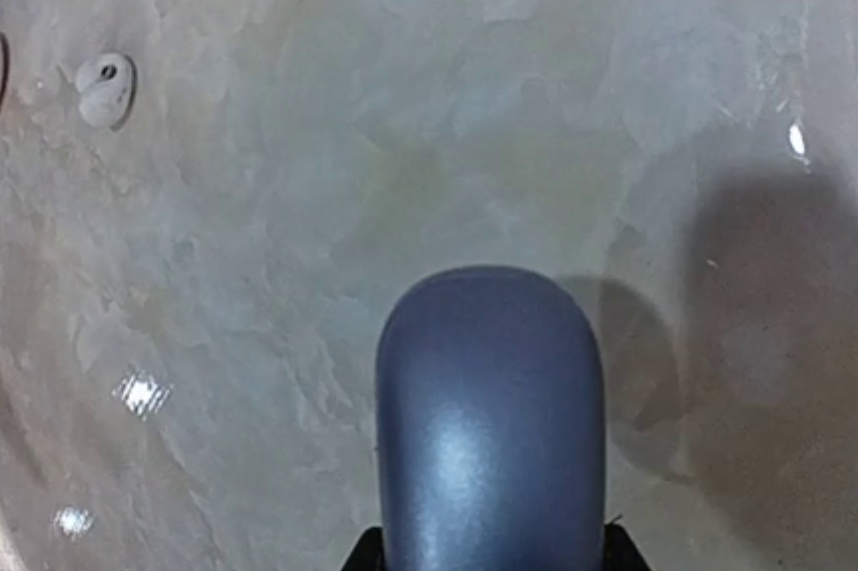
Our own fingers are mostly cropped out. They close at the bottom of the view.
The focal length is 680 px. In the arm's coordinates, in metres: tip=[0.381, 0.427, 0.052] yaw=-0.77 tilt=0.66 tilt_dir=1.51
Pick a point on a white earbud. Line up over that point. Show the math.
White earbud: pixel (106, 80)
Where the gripper would land: (494, 558)
Offset right in the image ≈ -0.160 m
Offset up in the image ≈ 0.104 m
Image right, in the arm's axes = (cos(yaw), sin(yaw)) = (cos(-0.77), sin(-0.77)) = (0.718, -0.696)
Image up, in the arm's axes = (-sin(yaw), cos(yaw)) = (0.696, 0.718)
Move = offset right × image right + offset up × image up = -0.160 × (0.718, -0.696) + 0.104 × (0.696, 0.718) = (-0.042, 0.186) m
Goal = tip + move = (0.381, 0.427) + (-0.042, 0.186) = (0.339, 0.613) m
Distance to move = √((-0.042)² + 0.186²) = 0.191 m
Lined up before moving (within 0.02 m)? 0.191 ≥ 0.02, so no
